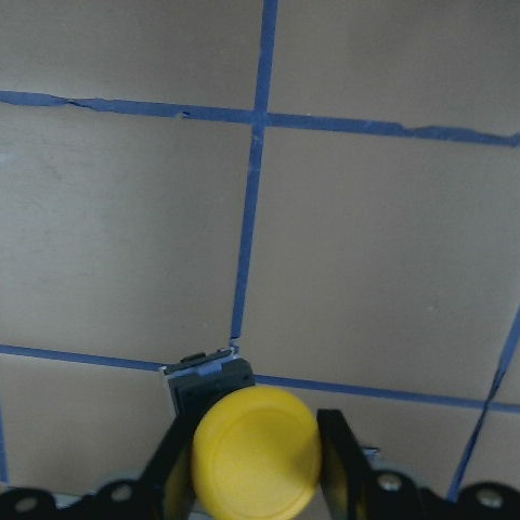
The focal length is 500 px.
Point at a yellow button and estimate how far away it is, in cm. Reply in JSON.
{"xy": [256, 441], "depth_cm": 14.2}
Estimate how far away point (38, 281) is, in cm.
46.3
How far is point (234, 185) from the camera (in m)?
0.406
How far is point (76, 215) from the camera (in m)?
0.432
